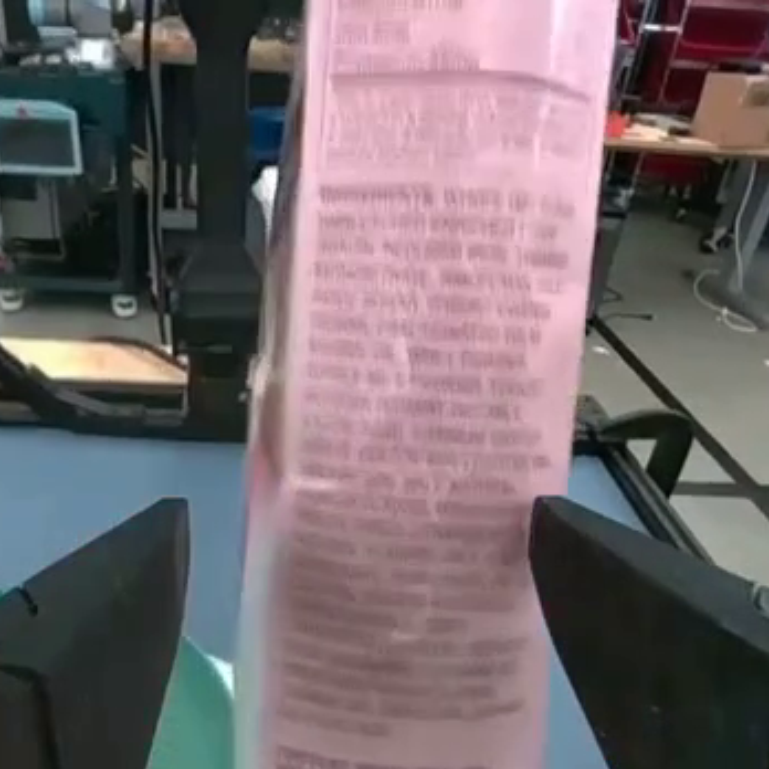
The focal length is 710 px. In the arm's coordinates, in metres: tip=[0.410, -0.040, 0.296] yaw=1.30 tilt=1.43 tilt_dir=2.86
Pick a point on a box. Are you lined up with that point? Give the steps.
Box: pixel (418, 398)
Spot straight below the gripper: (343, 600)
Error right in the image ≈ 0.011 m
Error up in the image ≈ 0.014 m
Image right, in the arm's axes = (cos(yaw), sin(yaw)) = (cos(1.30), sin(1.30)) = (0.267, 0.964)
Image up, in the arm's axes = (-sin(yaw), cos(yaw)) = (-0.964, 0.267)
Move = error right × image right + error up × image up = 0.011 × (0.267, 0.964) + 0.014 × (-0.964, 0.267) = (-0.011, 0.014) m
Goal = tip + move = (0.410, -0.040) + (-0.011, 0.014) = (0.399, -0.026) m
Distance to move = √((-0.011)² + 0.014²) = 0.018 m
Lined up (within 0.02 m)? 0.018 < 0.02, so yes
